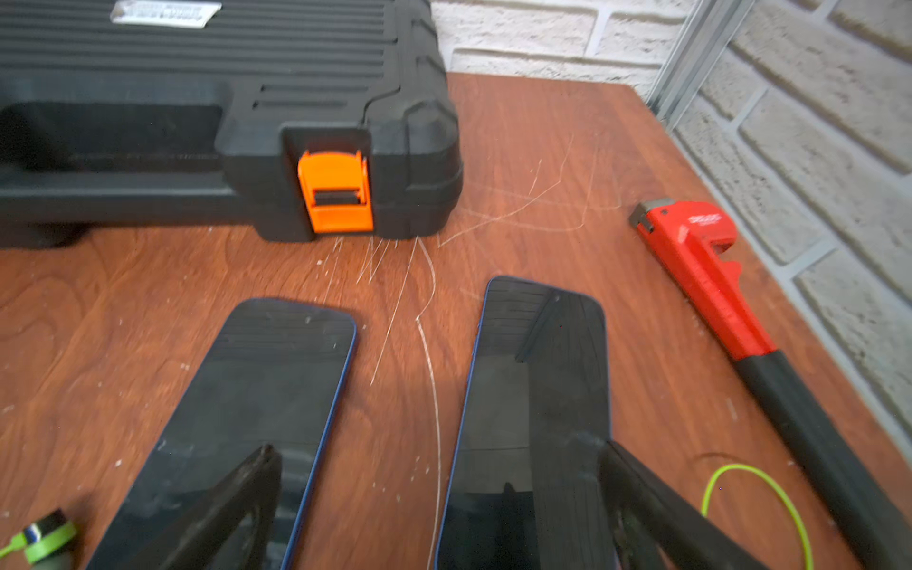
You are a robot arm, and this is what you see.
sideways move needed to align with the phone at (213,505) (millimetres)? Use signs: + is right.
-44

